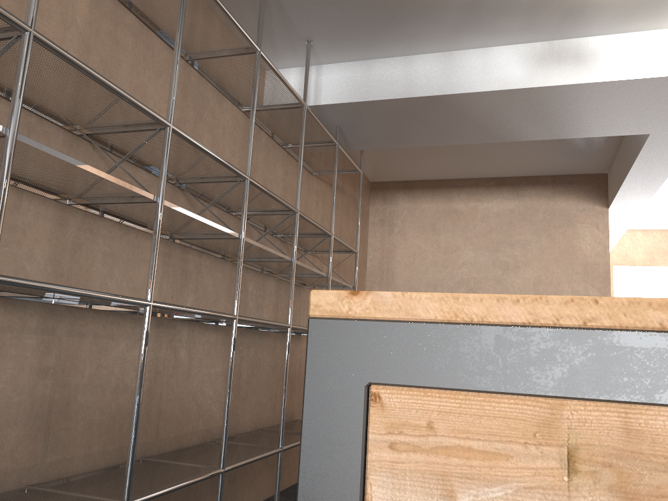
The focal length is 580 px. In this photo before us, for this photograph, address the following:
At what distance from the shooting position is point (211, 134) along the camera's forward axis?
9.26 feet

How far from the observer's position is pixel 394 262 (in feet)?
18.2

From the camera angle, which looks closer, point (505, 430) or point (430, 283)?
point (505, 430)

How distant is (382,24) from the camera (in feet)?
9.41

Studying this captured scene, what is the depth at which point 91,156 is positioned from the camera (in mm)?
2033

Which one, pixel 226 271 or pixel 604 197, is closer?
pixel 226 271

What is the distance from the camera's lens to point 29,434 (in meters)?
1.78

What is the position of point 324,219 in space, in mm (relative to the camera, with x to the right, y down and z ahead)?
(-72, -228, 4428)

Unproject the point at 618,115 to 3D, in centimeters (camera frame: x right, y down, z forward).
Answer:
(157, -73, 318)

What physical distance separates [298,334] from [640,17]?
2627mm

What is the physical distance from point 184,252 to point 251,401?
107 cm

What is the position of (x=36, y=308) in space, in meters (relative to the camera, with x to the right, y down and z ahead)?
(-0.93, 0.19, 1.80)

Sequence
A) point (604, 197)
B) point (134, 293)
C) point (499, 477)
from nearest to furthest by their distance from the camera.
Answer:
1. point (499, 477)
2. point (134, 293)
3. point (604, 197)

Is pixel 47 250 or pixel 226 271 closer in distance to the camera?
pixel 47 250

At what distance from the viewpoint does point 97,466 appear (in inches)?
81.3

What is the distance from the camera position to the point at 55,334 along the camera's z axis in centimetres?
188

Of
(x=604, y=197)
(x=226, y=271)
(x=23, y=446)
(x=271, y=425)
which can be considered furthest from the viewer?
(x=604, y=197)

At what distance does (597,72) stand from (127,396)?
2.60 metres

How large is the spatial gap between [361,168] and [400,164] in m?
1.23

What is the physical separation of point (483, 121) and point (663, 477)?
10.3 ft

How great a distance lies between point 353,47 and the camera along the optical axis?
10.2 feet

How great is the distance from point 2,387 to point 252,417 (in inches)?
67.8

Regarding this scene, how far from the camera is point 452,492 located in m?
0.44
